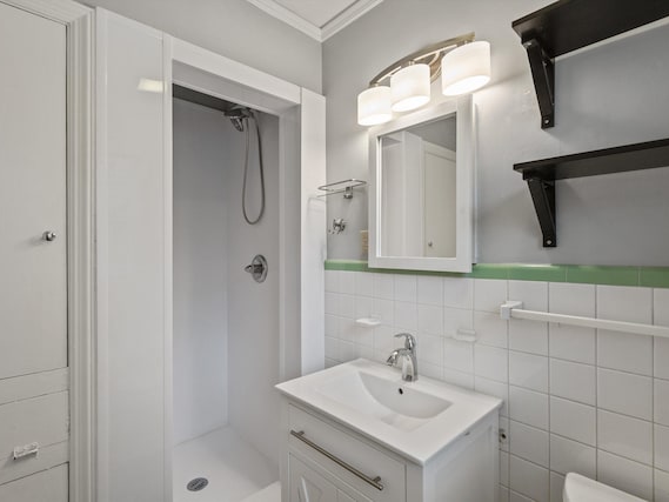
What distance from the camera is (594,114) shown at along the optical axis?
0.97 meters

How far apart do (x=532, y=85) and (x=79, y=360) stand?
1696mm

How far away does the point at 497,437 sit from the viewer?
1152 millimetres

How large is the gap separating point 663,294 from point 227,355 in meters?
2.39

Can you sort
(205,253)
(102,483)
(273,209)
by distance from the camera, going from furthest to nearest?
(205,253), (273,209), (102,483)

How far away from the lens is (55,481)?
3.38 feet

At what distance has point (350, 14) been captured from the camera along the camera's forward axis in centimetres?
165

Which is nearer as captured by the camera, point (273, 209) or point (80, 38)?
point (80, 38)

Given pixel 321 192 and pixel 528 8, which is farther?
pixel 321 192

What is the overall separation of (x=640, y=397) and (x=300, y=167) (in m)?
1.51

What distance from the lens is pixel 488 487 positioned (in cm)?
111

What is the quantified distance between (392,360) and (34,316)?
1204mm

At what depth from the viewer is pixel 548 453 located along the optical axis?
41.4 inches

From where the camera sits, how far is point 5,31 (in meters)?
0.94

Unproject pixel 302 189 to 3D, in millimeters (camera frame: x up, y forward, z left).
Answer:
(313, 1708, 166)

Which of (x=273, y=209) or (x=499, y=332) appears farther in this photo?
(x=273, y=209)

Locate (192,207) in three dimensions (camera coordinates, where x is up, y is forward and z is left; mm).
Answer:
(302, 2290, 991)

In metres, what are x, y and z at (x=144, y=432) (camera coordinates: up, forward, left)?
(-0.65, 1.18, 0.69)

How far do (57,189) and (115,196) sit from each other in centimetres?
16

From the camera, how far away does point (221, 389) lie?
8.04 feet

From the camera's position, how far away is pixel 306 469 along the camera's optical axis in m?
1.20

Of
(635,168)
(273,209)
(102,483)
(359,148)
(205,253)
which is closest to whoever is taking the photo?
(635,168)

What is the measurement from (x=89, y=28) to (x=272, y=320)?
5.06ft
